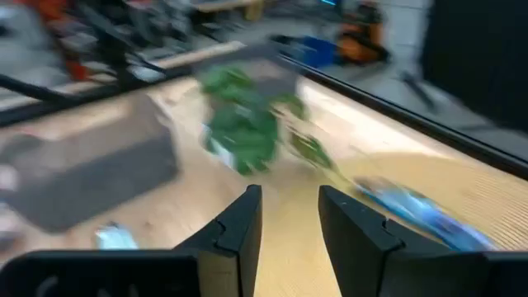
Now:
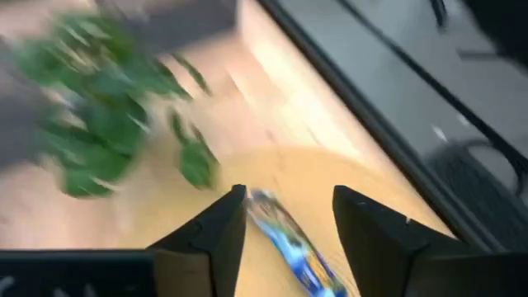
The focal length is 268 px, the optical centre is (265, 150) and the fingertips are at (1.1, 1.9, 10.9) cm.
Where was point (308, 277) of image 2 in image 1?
[448, 223]
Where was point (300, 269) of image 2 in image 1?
[435, 218]
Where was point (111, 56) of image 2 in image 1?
[246, 86]
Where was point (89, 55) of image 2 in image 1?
[238, 84]
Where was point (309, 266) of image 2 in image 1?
[445, 214]
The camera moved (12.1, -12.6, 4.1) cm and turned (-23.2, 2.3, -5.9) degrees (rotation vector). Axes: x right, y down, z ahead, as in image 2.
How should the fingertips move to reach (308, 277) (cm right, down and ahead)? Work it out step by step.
Match in image 1: (448, 223)
Lens distortion: small
With the camera's turn undone = (448, 223) rotated by (23.2, -2.3, 5.9) degrees = (424, 129)
Parallax in y = 129 − 277 = -148 px
Pixels from centre = 129 − 150 = -21 px
Depth = (focal length × move down − pixels from centre × move ahead) ÷ parallax = (268 × (-12.6) − (-21) × 4.1) ÷ (-148) = (-3376.8 − (-86.1)) ÷ (-148) = -3290.7 ÷ (-148) = 22.2 cm
Right of the camera = (x − centre x) × depth ÷ focal length = (308 − 265) × 22.2 ÷ 268 = 3.6 cm
Down from the camera = (y − centre y) × depth ÷ focal length = (277 − 150) × 22.2 ÷ 268 = 10.5 cm
Offset = (right, down, depth) − fingertips = (3.6, 10.5, 22.2) − (1.1, 1.9, 10.9) = (2.5, 8.6, 11.3) cm
Between the fingers? no
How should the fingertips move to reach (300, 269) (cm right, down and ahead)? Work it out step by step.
Match in image 1: (435, 218)
Lens distortion: small
With the camera's turn undone = (435, 218) rotated by (23.2, -2.3, 5.9) degrees = (413, 123)
Parallax in y = 123 − 269 = -146 px
Pixels from centre = 123 − 150 = -27 px
Depth = (focal length × move down − pixels from centre × move ahead) ÷ parallax = (268 × (-12.6) − (-27) × 4.1) ÷ (-146) = (-3376.8 − (-110.7)) ÷ (-146) = -3266.1 ÷ (-146) = 22.4 cm
Right of the camera = (x − centre x) × depth ÷ focal length = (300 − 265) × 22.4 ÷ 268 = 2.9 cm
Down from the camera = (y − centre y) × depth ÷ focal length = (269 − 150) × 22.4 ÷ 268 = 9.9 cm
Offset = (right, down, depth) − fingertips = (2.9, 9.9, 22.4) − (1.1, 1.9, 10.9) = (1.8, 8.0, 11.5) cm
Between the fingers? no
